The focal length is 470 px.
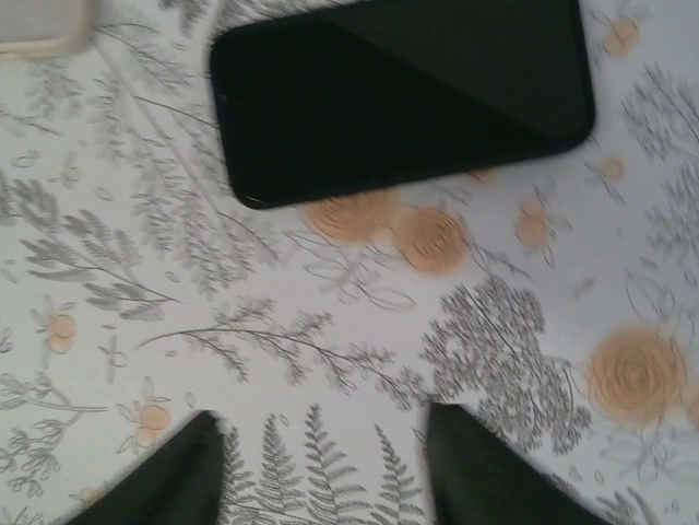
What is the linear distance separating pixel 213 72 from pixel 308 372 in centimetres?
13.2

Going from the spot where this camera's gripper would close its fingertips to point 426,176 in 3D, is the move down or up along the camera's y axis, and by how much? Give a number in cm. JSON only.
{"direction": "up", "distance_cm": 7.0}

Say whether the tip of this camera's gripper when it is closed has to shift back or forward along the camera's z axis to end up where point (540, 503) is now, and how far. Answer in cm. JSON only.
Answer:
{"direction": "back", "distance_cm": 3.7}

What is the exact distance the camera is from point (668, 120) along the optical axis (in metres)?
0.20

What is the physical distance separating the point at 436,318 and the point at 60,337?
0.17 meters

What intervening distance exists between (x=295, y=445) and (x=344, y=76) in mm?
158

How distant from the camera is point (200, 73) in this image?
200 millimetres

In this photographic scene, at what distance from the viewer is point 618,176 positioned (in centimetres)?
20.5

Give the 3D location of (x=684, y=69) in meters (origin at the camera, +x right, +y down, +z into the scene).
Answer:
(0.140, -0.081, 0.204)

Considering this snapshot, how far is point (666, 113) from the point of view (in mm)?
204

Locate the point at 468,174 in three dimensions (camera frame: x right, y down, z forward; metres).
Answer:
(0.050, -0.037, 0.203)

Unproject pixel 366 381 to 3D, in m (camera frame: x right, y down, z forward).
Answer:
(0.007, 0.052, 0.204)

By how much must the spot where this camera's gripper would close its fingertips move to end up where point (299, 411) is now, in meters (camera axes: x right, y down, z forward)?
(-0.019, 0.031, 0.109)

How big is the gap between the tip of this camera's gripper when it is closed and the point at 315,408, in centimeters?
11.4

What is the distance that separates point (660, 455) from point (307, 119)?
208 millimetres

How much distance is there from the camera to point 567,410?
207mm

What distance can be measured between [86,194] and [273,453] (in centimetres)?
14.1

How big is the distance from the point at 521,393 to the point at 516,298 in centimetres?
4.1

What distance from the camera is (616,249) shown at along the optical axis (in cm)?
20.5

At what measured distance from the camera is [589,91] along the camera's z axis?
0.630 ft

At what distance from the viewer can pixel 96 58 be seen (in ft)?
0.65

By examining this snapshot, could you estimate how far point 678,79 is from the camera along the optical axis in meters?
0.20
